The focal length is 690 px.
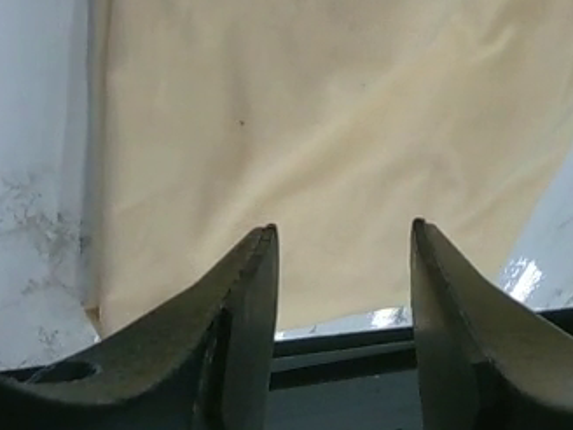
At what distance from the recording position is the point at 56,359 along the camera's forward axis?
0.310 meters

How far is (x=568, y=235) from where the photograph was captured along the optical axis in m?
0.394

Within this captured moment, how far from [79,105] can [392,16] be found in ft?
0.352

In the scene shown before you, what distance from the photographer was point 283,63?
0.214m

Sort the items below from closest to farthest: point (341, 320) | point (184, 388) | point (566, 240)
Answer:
1. point (184, 388)
2. point (341, 320)
3. point (566, 240)

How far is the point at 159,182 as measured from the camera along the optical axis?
246 mm

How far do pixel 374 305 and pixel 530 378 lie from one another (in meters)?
0.256

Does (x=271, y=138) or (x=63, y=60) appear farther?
(x=271, y=138)

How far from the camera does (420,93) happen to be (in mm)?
254

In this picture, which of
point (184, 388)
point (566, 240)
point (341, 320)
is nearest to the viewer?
point (184, 388)

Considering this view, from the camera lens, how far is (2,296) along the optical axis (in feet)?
0.903

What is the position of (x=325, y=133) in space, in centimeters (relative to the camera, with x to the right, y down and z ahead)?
(1.4, -3.0, 24.7)

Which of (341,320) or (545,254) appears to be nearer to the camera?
(341,320)

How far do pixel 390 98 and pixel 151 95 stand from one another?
0.088 m

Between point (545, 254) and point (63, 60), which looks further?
point (545, 254)

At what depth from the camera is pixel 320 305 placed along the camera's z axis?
1.023ft

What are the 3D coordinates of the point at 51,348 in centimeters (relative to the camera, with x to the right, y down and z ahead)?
(-9.9, 5.6, 30.5)

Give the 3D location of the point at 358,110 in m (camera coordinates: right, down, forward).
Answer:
(0.027, -0.038, 0.246)

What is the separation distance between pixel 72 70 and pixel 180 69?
1.37 inches

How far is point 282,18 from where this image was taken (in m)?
0.200

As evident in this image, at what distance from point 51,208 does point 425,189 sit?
14.7cm

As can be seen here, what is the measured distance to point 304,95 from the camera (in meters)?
0.223

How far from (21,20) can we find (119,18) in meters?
0.030
